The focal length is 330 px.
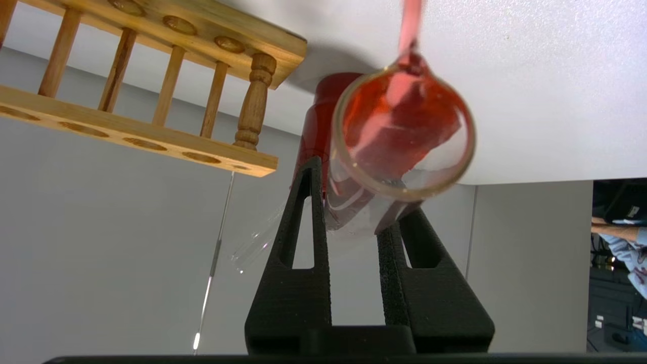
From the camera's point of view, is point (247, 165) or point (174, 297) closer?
point (247, 165)

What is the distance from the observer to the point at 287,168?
1.424ft

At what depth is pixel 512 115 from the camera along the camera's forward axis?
10.12 inches

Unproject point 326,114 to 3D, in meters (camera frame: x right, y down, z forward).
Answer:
(0.004, -0.047, 0.236)

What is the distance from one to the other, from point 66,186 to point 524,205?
2.403 ft

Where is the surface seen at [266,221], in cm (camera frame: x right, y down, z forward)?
(-7.0, 5.4, 42.0)

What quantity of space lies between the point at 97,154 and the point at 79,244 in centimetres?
9.6

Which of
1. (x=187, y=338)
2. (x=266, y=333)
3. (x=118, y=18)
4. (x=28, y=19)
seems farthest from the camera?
(x=187, y=338)

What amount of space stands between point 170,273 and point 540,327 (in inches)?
27.40

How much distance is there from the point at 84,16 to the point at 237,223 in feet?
0.860

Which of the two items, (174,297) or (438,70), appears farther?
(174,297)

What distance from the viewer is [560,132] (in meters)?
0.273

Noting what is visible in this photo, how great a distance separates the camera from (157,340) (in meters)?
0.366

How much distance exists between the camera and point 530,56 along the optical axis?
18.1cm

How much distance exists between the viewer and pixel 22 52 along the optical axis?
1.030 feet

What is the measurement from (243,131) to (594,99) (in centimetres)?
22.8

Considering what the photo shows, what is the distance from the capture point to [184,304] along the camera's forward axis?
0.379m

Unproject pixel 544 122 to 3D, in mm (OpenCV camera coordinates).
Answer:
(180, -46, 259)

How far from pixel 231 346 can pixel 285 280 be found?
1.248 ft

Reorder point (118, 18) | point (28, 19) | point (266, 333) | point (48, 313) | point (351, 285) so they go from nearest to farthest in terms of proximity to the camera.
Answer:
point (266, 333) < point (118, 18) < point (28, 19) < point (48, 313) < point (351, 285)

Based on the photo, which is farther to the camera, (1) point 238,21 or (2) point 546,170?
(2) point 546,170

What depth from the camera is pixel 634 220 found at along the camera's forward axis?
1399 mm

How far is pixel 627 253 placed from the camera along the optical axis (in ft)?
4.774
